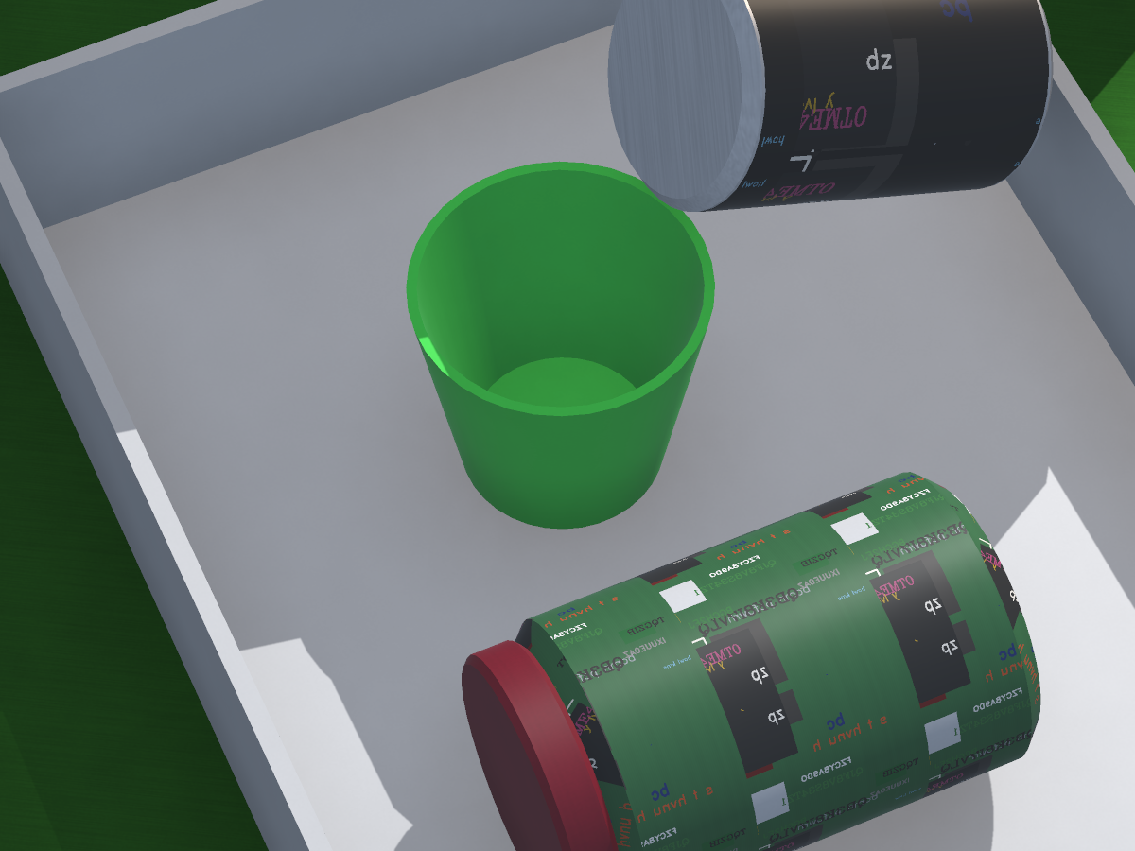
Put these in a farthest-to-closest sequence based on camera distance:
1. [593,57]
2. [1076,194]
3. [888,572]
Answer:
[593,57], [1076,194], [888,572]

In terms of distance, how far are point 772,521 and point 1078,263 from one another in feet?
0.413

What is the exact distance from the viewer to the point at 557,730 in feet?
3.615

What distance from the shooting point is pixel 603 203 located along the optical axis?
3.962 ft

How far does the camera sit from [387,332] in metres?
1.269

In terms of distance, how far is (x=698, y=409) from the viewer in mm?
1253

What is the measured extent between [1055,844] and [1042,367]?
0.526ft

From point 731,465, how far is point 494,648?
139 millimetres

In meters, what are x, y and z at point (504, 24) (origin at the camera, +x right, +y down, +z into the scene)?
(-0.020, -0.125, 1.307)

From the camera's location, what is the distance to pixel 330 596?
121.9 centimetres

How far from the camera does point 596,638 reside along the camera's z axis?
1115 mm

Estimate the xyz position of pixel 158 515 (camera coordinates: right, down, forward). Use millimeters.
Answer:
(-112, 25, 1150)

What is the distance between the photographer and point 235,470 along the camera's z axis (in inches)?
48.91

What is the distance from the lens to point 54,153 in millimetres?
1263

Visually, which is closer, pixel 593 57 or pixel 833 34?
pixel 833 34

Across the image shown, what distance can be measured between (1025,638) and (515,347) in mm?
201

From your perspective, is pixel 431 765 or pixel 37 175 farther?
pixel 37 175
